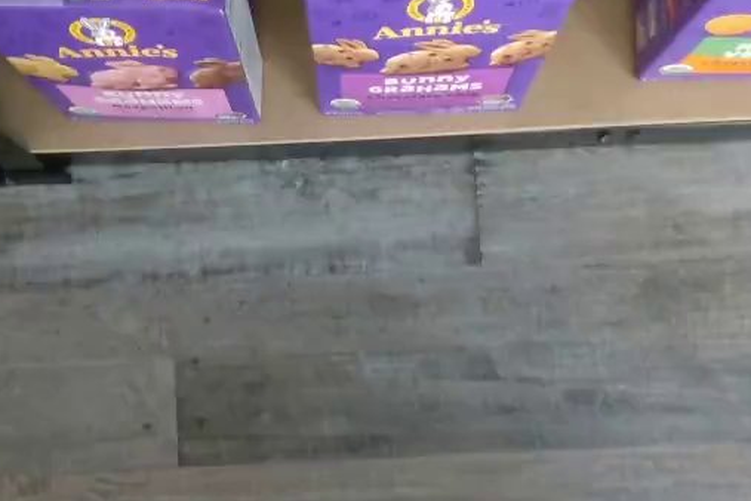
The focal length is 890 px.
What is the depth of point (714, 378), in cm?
66.2
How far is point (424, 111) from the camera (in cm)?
61.9
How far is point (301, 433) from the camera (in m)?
0.679
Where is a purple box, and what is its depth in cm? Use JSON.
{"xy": [421, 28], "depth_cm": 48.5}
